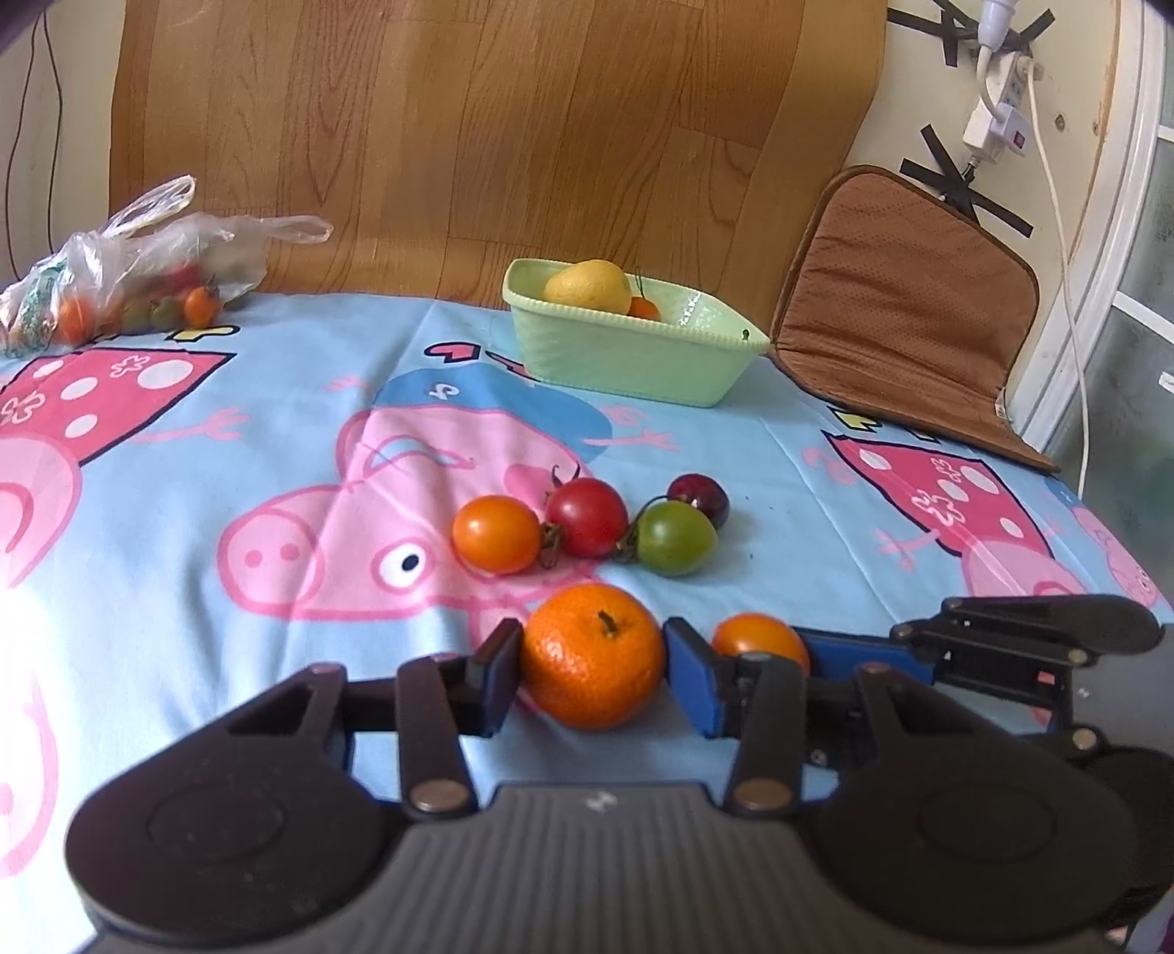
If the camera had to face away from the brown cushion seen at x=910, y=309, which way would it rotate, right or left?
Left

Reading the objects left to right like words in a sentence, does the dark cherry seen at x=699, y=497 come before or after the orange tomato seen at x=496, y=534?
After

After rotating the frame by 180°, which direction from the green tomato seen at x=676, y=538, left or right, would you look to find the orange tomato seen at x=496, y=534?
Right

